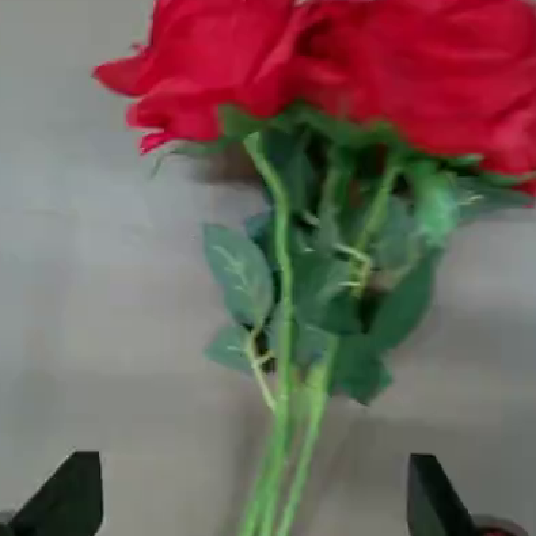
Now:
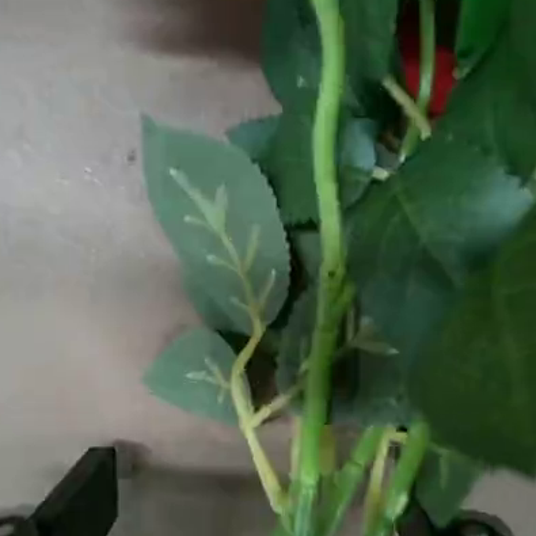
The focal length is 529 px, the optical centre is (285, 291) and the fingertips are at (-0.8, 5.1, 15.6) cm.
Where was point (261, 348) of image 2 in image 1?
[262, 329]
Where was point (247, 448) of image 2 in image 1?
[255, 383]
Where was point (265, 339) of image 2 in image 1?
[263, 326]
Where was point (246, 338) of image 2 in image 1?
[253, 325]
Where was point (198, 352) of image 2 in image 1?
[232, 335]
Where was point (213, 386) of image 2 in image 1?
[240, 352]
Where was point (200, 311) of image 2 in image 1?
[231, 313]
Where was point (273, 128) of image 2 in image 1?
[265, 222]
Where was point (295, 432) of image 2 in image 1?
[276, 372]
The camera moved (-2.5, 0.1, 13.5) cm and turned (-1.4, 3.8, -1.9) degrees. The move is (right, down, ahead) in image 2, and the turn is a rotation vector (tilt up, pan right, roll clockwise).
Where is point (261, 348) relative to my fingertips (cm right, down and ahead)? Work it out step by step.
In image 1: (262, 329)
Lens distortion: small
With the camera's turn undone = (262, 329) rotated by (1.4, -3.8, 1.9) degrees = (226, 315)
Parallax in x = 226 - 261 = -35 px
Pixels from centre = 226 - 285 = -59 px
Depth = (focal length * move right - pixels from centre * move ahead) / parallax = (529 * (-2.5) - (-59) * 13.5) / (-35) = (-1322.5 - (-796.5)) / (-35) = -526 / (-35) = 15.0 cm
Right of the camera = (x - centre x) * depth / focal length = (261 - 285) * 15.0 / 529 = -0.7 cm
Down from the camera = (y - centre y) * depth / focal length = (348 - 291) * 15.0 / 529 = 1.6 cm
From the fingertips = (right, down, depth) - fingertips = (-0.7, 1.6, 15.0) - (-0.8, 5.1, 15.6) = (0.1, -3.5, -0.6) cm
Between the fingers? no
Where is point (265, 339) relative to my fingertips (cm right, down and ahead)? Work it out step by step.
In image 1: (263, 326)
Lens distortion: small
With the camera's turn undone = (263, 326) rotated by (1.4, -3.8, 1.9) degrees = (227, 312)
Parallax in x = 227 - 265 = -38 px
Pixels from centre = 227 - 285 = -58 px
Depth = (focal length * move right - pixels from centre * move ahead) / parallax = (529 * (-2.5) - (-58) * 13.5) / (-38) = (-1322.5 - (-783)) / (-38) = -539.5 / (-38) = 14.2 cm
Right of the camera = (x - centre x) * depth / focal length = (265 - 285) * 14.2 / 529 = -0.5 cm
Down from the camera = (y - centre y) * depth / focal length = (339 - 291) * 14.2 / 529 = 1.3 cm
From the fingertips = (right, down, depth) - fingertips = (-0.5, 1.3, 14.2) - (-0.8, 5.1, 15.6) = (0.3, -3.8, -1.4) cm
Between the fingers? no
